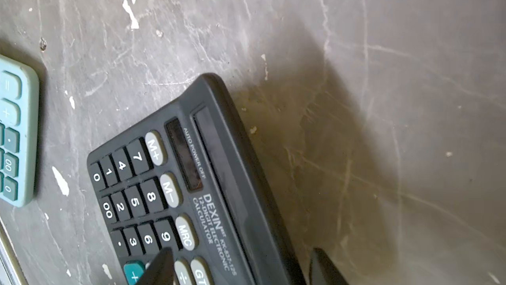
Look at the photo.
<question>In this picture, the black calculator is left of the gripper or right?
(a) right
(b) left</question>
<answer>b</answer>
<question>How far ahead, along the approach direction, is the black calculator from the gripper fingers?
(a) 8.3cm
(b) 3.9cm</question>
<answer>b</answer>
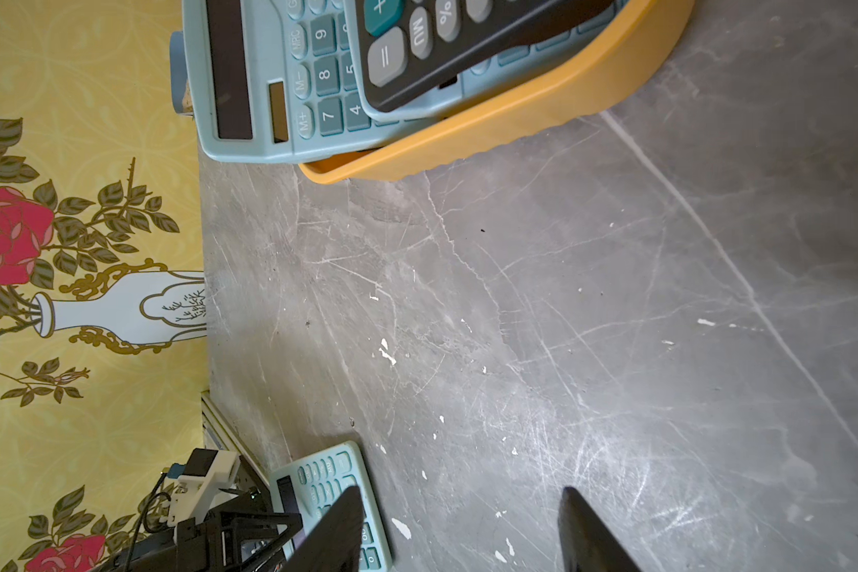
<question>In this picture, the pale blue calculator near <272, 75> is left of the gripper or right?
(a) left
(b) right</question>
<answer>a</answer>
<question>How far ahead, along the approach direction, is the black calculator near <422, 39> from the gripper fingers?
(a) 11.3cm
(b) 17.3cm</question>
<answer>a</answer>
